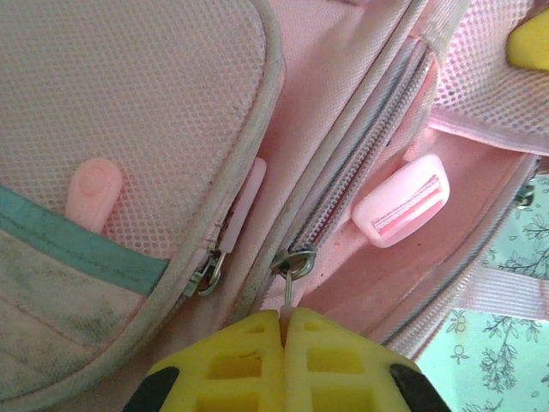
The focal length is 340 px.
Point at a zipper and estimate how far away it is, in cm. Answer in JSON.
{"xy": [294, 261], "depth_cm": 10.0}
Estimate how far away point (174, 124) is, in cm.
9.6
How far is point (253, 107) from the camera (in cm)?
9.6
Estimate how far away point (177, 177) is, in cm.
9.4
